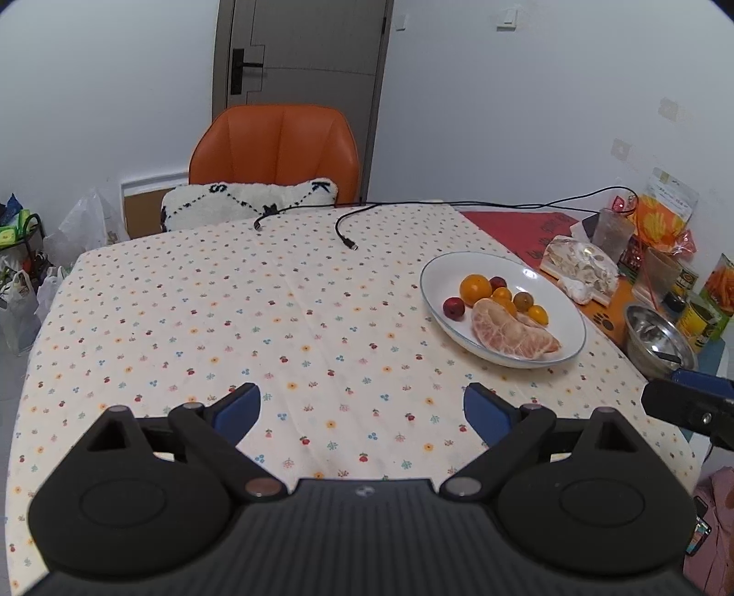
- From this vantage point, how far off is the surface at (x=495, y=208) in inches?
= 29.8
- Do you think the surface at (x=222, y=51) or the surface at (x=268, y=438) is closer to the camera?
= surface at (x=268, y=438)
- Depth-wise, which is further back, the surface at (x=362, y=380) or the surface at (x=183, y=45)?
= surface at (x=183, y=45)
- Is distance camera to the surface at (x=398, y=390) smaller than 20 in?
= Yep
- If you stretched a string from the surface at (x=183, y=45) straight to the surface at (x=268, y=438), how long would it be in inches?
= 66.9
